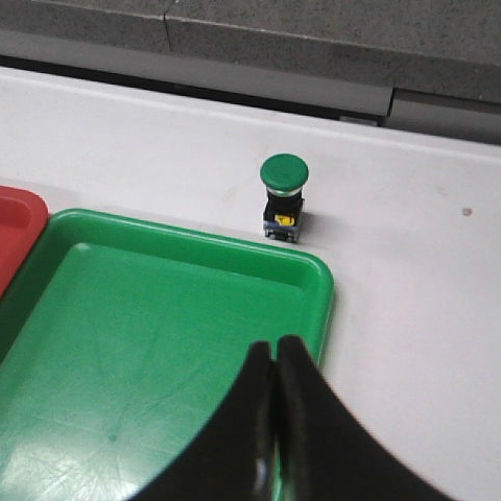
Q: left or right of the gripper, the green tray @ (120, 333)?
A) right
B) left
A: B) left
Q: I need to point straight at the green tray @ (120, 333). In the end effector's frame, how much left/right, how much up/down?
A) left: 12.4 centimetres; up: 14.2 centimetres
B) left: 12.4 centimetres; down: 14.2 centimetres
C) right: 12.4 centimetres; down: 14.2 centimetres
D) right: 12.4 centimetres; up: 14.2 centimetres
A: B) left: 12.4 centimetres; down: 14.2 centimetres
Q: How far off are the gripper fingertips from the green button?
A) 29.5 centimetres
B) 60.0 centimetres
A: A) 29.5 centimetres
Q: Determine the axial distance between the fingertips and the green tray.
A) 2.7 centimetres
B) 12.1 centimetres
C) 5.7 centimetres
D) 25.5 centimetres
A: D) 25.5 centimetres
